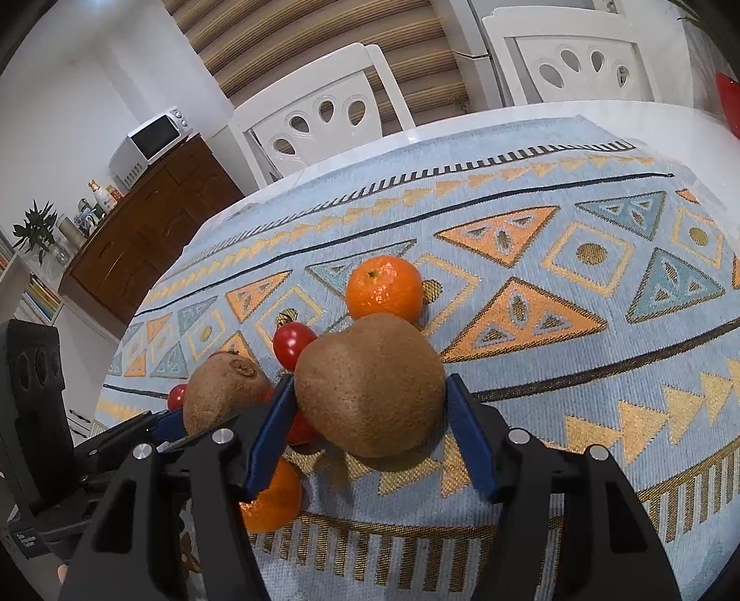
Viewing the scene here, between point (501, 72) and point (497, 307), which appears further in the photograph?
point (501, 72)

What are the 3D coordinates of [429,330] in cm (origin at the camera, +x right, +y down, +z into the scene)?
(3.1, 1.6, 14.9)

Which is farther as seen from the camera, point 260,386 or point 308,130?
point 308,130

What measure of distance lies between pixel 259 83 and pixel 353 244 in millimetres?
1705

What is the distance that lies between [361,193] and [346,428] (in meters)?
0.224

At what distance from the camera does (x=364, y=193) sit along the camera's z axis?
0.863ft

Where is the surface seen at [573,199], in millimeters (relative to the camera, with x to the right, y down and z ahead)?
(134, -68, 150)

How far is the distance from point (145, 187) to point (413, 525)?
1.570 m

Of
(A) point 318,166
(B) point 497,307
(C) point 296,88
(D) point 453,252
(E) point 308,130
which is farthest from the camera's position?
(E) point 308,130

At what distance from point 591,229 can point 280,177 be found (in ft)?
2.106

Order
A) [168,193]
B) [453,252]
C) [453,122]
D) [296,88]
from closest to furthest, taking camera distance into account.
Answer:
1. [453,252]
2. [453,122]
3. [296,88]
4. [168,193]

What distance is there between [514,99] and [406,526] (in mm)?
562

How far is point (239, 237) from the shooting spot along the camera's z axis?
0.323 meters

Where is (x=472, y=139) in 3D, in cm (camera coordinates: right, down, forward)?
(11.4, -18.0, 27.5)

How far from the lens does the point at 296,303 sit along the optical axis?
205 mm

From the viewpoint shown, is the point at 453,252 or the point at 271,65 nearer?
the point at 453,252

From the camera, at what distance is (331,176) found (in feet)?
1.141

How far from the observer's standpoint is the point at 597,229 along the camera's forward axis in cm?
13.1

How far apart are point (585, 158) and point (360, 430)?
252 millimetres

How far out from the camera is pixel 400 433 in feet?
0.317

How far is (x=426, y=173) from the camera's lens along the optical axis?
24.4cm

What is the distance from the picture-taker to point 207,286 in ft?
0.950

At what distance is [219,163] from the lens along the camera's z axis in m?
1.484
